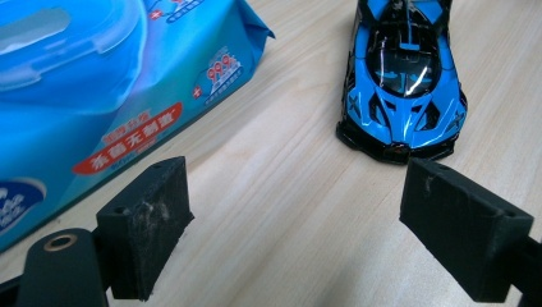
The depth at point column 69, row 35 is 141 mm.
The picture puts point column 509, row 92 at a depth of 189 mm.
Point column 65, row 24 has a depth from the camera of 143 mm.
